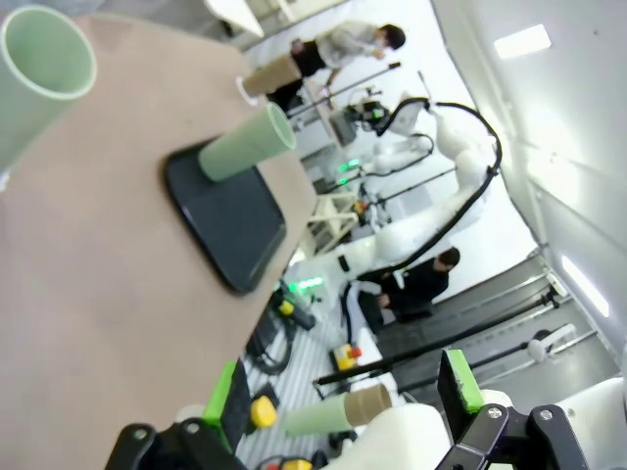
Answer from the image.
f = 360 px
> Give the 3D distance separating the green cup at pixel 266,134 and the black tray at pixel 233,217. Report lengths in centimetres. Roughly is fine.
About 18 cm
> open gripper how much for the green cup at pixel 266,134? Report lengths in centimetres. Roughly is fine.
About 7 cm
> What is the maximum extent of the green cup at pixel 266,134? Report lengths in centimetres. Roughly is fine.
About 18 cm
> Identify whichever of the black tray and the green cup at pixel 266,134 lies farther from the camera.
The black tray
